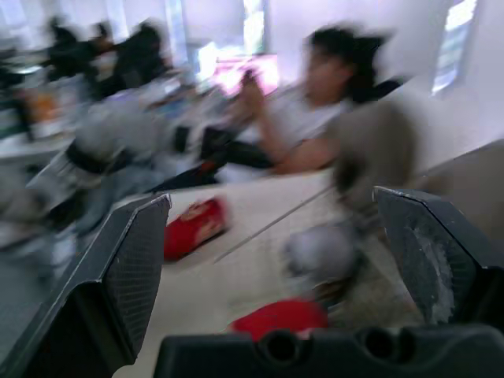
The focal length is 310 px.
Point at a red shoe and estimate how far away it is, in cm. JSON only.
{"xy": [203, 220], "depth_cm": 52.6}
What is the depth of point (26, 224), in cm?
40.9
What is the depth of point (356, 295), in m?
0.301
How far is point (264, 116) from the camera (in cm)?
84.6
